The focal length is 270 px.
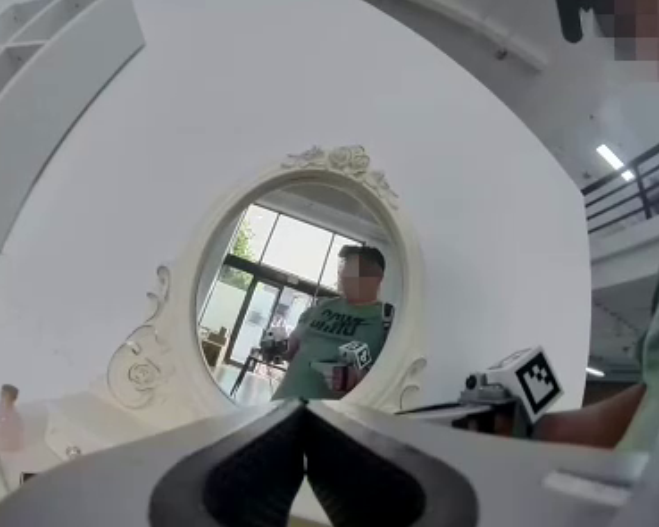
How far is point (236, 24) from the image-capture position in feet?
2.669

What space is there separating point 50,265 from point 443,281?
3.237ft

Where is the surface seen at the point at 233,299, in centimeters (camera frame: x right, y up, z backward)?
(-21.4, -8.0, -57.1)

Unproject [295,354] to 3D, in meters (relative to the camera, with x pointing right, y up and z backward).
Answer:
(-0.073, -0.203, -0.575)

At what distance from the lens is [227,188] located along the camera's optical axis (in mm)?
580

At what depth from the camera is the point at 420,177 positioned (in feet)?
2.394

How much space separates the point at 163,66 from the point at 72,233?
0.635 meters

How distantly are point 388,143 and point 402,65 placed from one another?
0.455 metres

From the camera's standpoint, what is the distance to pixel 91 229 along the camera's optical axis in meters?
0.509

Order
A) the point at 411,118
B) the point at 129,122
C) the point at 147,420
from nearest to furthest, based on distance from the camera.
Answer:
1. the point at 147,420
2. the point at 129,122
3. the point at 411,118

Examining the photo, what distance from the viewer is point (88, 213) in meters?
0.517

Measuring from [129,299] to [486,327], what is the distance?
86.1 centimetres

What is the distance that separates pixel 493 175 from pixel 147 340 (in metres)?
1.078

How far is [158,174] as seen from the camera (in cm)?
58.0

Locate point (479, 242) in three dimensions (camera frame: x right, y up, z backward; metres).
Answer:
(0.421, 0.060, -0.720)

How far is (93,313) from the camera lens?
1.504ft

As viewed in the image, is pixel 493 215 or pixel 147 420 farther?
pixel 493 215

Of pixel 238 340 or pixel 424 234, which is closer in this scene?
pixel 238 340

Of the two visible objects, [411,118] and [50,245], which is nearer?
[50,245]

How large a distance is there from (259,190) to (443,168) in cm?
53.8

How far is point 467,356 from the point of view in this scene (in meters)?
0.618

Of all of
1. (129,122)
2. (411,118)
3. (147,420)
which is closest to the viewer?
(147,420)

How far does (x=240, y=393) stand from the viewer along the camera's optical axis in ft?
1.695
